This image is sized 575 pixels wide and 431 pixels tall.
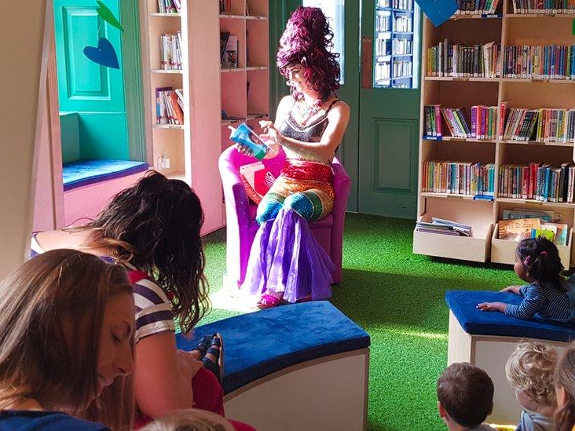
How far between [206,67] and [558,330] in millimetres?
3776

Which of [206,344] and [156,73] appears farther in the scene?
[156,73]

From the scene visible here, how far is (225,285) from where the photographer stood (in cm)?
502

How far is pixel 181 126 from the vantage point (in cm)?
597

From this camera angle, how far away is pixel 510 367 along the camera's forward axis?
2333 mm

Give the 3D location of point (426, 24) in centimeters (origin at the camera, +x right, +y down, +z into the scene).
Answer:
(94, -129, 533)

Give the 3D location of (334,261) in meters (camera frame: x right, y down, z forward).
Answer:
(0.29, 0.29, 4.99)

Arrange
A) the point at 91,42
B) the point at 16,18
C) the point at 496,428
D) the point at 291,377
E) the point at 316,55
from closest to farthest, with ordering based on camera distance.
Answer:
the point at 16,18 < the point at 496,428 < the point at 291,377 < the point at 316,55 < the point at 91,42

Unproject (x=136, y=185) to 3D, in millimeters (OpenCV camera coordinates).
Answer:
(-388, -77, 2053)

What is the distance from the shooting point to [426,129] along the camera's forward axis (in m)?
5.61

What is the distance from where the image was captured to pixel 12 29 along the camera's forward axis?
1.74 meters

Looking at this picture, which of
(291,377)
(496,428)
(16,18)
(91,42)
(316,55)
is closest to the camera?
(16,18)

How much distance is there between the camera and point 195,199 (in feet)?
6.71

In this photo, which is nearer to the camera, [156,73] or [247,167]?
[247,167]

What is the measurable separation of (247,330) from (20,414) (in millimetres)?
1990

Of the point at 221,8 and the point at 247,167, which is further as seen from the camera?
the point at 221,8

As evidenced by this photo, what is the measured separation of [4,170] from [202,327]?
139 centimetres

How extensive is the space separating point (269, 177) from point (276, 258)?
74cm

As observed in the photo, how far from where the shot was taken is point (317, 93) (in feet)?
15.9

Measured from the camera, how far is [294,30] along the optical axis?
4.77m

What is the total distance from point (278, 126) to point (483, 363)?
238 cm

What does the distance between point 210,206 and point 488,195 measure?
217 cm

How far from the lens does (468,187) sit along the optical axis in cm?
559
